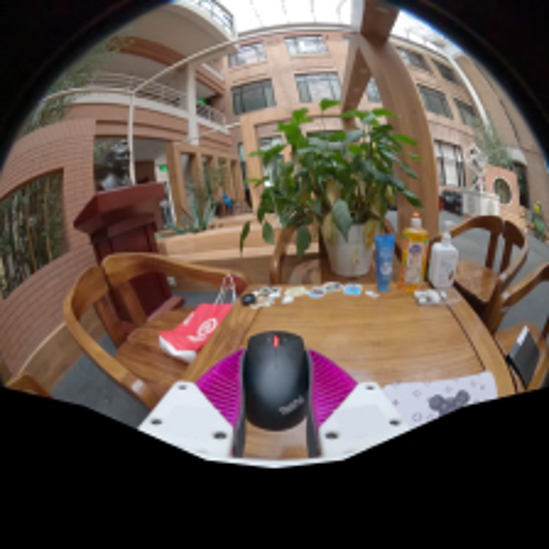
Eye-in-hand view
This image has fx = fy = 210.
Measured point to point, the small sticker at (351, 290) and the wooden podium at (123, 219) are 148.1 cm apart.
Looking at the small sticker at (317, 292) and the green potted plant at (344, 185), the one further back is the green potted plant.
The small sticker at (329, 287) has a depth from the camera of 63.5 cm.
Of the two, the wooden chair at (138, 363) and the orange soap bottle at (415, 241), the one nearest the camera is the orange soap bottle.
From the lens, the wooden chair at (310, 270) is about 128.2 cm away.
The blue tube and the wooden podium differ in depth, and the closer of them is the blue tube.
